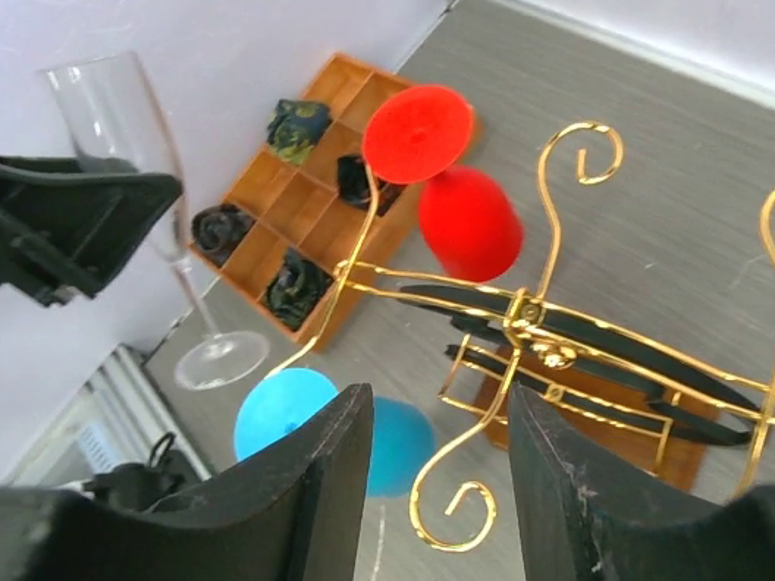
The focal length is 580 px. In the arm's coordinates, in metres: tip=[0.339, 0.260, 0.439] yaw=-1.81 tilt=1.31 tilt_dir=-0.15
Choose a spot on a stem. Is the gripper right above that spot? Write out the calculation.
Stem: pixel (182, 263)
Spot straight below the gripper: (606, 531)
Error right in the image ≈ -0.232 m
Error up in the image ≈ 0.157 m
Image right, in the arm's axes = (cos(yaw), sin(yaw)) = (cos(-1.81), sin(-1.81)) = (-0.237, -0.972)
Image up, in the arm's axes = (-sin(yaw), cos(yaw)) = (0.972, -0.237)
Move = error right × image right + error up × image up = -0.232 × (-0.237, -0.972) + 0.157 × (0.972, -0.237) = (0.208, 0.188) m
Goal = tip + move = (0.339, 0.260) + (0.208, 0.188) = (0.547, 0.448) m
Length of the move = √(0.208² + 0.188²) = 0.280 m
Lined up (within 0.02 m)? 0.280 ≥ 0.02, so no
